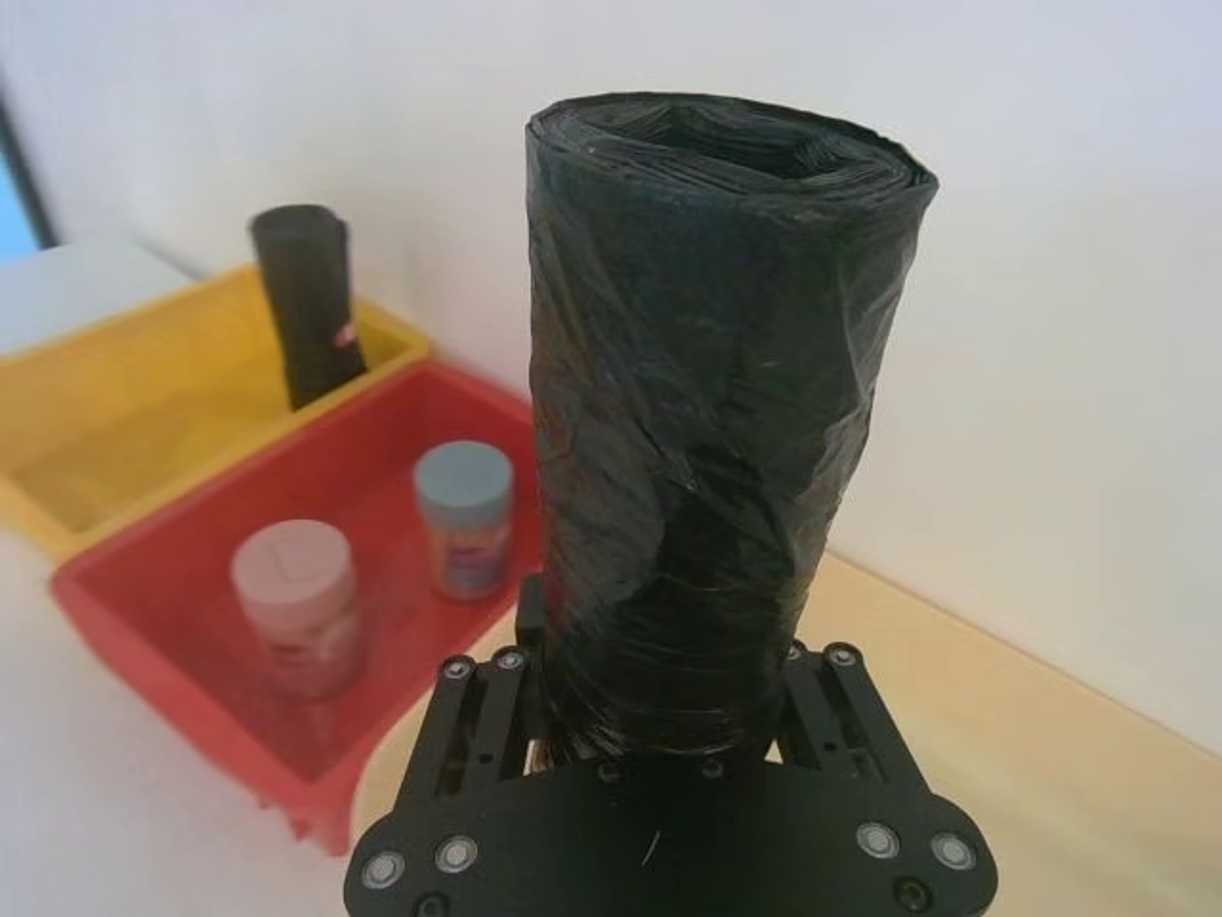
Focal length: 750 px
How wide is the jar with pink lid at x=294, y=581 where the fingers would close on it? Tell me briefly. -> 4.7 centimeters, roughly.
